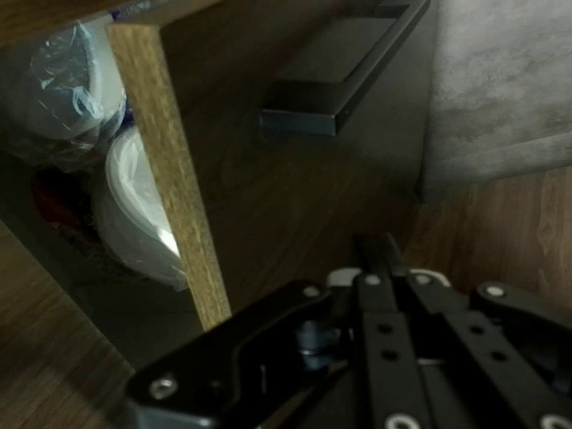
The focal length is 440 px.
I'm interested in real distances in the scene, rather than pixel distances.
Going straight from the spot at (165,295) to the spot at (108,144) covers 36.5 cm.
The spot at (454,302) lies at roughly 11.6 cm from the camera.
Between the spot at (517,266) and the spot at (108,144), the more distant from the lens is the spot at (517,266).
Measured point to point, the spot at (485,73) and the spot at (479,205) are 22.2 cm apart.
In camera coordinates, the spot at (485,73) has a depth of 72.0 cm.
Between the spot at (37,346) and the spot at (165,295), the one closer to the camera is the spot at (37,346).
The camera sees the spot at (479,205) at a depth of 69.3 cm.
